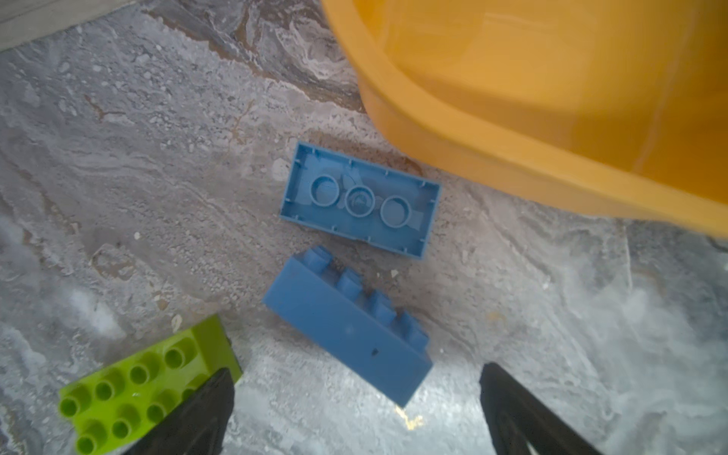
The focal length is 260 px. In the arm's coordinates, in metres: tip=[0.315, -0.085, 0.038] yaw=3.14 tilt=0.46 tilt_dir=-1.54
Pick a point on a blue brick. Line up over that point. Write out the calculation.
Blue brick: pixel (377, 340)
Going straight down, the gripper lands at: (354, 382)
Error right in the picture ≈ 0.009 m
Error up in the picture ≈ 0.015 m
Picture right, in the arm's axes = (cos(yaw), sin(yaw)) = (cos(3.14), sin(3.14)) = (-1.000, 0.002)
Picture up, in the arm's axes = (-sin(yaw), cos(yaw)) = (-0.002, -1.000)
Move = error right × picture right + error up × picture up = 0.009 × (-1.000, 0.002) + 0.015 × (-0.002, -1.000) = (-0.009, -0.015) m
Target = tip + move = (0.315, -0.085) + (-0.009, -0.015) = (0.306, -0.100) m
Length of the move = √((-0.009)² + (-0.015)²) = 0.017 m
Lined up already (within 0.02 m)? 0.017 < 0.02, so yes
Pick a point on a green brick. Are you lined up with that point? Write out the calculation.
Green brick: pixel (115, 403)
Going straight down, the gripper lands at: (354, 382)
Error right in the picture ≈ -0.100 m
Error up in the picture ≈ -0.015 m
Picture right, in the arm's axes = (cos(yaw), sin(yaw)) = (cos(3.14), sin(3.14)) = (-1.000, 0.002)
Picture up, in the arm's axes = (-sin(yaw), cos(yaw)) = (-0.002, -1.000)
Move = error right × picture right + error up × picture up = -0.100 × (-1.000, 0.002) + (-0.015) × (-0.002, -1.000) = (0.100, 0.015) m
Target = tip + move = (0.315, -0.085) + (0.100, 0.015) = (0.415, -0.070) m
Length of the move = √(0.100² + 0.015²) = 0.101 m
Lined up (within 0.02 m)? 0.101 ≥ 0.02, so no
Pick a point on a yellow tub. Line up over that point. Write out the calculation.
Yellow tub: pixel (565, 101)
Going straight down, the gripper lands at: (354, 382)
Error right in the picture ≈ 0.096 m
Error up in the picture ≈ 0.106 m
Picture right, in the arm's axes = (cos(yaw), sin(yaw)) = (cos(3.14), sin(3.14)) = (-1.000, 0.002)
Picture up, in the arm's axes = (-sin(yaw), cos(yaw)) = (-0.002, -1.000)
Move = error right × picture right + error up × picture up = 0.096 × (-1.000, 0.002) + 0.106 × (-0.002, -1.000) = (-0.096, -0.106) m
Target = tip + move = (0.315, -0.085) + (-0.096, -0.106) = (0.219, -0.191) m
Length of the move = √((-0.096)² + (-0.106)²) = 0.143 m
Lined up already (within 0.02 m)? 0.143 ≥ 0.02, so no
